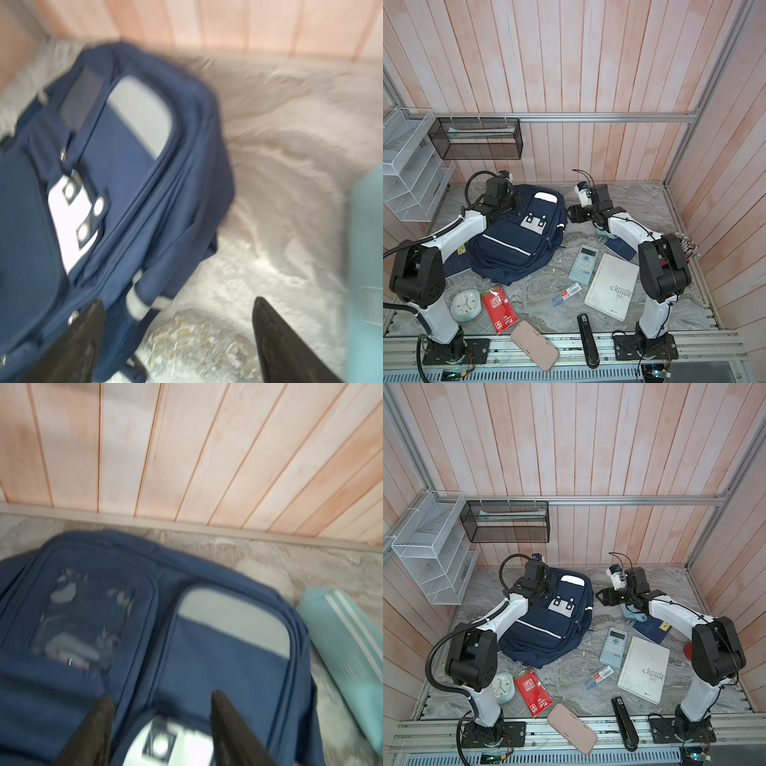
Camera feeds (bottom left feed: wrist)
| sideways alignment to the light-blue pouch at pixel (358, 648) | right by 11.2 inches |
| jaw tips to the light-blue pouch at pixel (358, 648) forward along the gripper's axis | 6.6 inches |
